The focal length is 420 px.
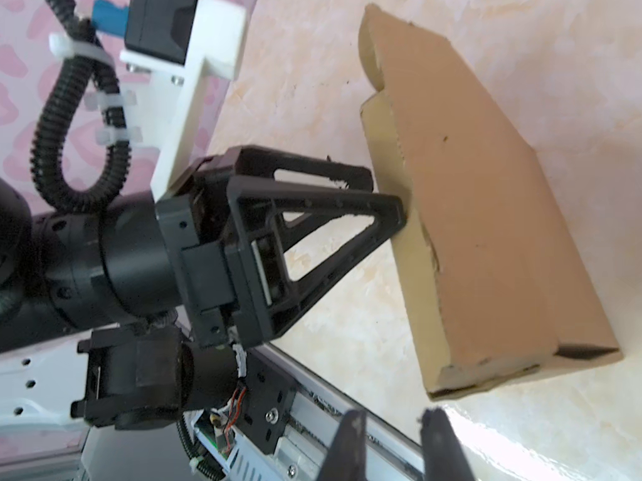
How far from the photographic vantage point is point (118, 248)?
0.671 ft

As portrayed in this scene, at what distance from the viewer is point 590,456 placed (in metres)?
0.254

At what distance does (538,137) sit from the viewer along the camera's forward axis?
0.305 m

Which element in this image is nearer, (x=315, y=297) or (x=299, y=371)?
(x=315, y=297)

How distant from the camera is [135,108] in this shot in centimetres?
20.3

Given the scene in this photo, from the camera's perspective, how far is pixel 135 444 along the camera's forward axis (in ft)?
2.108

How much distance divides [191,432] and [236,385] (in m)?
0.116

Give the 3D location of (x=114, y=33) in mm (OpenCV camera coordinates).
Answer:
(-87, -85, 192)

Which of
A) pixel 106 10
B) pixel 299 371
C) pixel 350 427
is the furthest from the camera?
pixel 299 371

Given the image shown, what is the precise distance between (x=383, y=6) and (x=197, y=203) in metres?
0.376

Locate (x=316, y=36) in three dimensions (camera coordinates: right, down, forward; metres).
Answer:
(-0.003, -0.250, 0.536)

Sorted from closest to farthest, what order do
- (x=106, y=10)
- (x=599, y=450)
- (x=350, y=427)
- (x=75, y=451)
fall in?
1. (x=350, y=427)
2. (x=106, y=10)
3. (x=599, y=450)
4. (x=75, y=451)

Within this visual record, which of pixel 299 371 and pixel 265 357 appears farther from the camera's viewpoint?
pixel 265 357

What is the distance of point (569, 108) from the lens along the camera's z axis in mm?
290

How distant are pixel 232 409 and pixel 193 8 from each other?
0.399 metres

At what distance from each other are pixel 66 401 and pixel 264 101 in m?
0.381

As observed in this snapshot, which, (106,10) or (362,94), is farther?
(362,94)

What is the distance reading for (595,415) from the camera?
25.4 centimetres

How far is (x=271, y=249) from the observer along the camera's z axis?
18.6cm

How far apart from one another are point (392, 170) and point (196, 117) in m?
0.094

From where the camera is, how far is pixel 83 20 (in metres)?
0.187

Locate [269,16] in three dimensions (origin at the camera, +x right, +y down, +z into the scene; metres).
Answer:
(-0.075, -0.318, 0.629)

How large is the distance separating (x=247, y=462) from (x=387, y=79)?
0.417m
